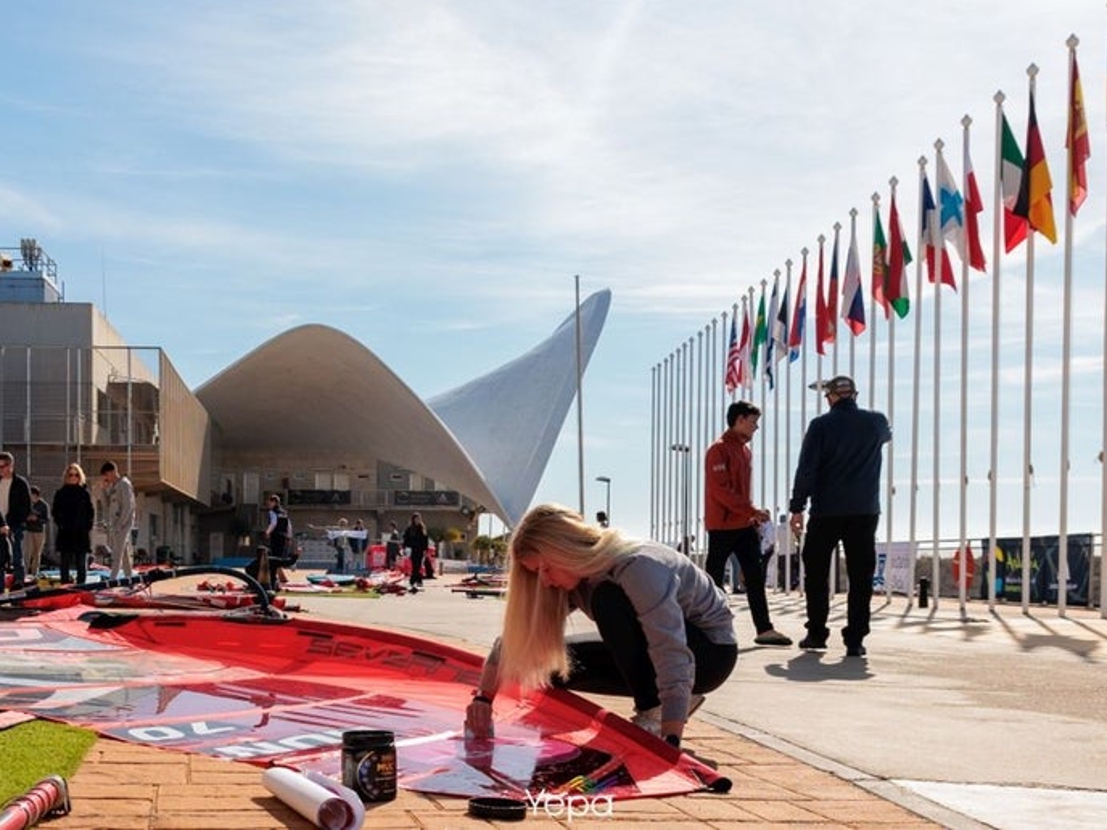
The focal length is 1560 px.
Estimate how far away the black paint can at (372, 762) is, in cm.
362.5
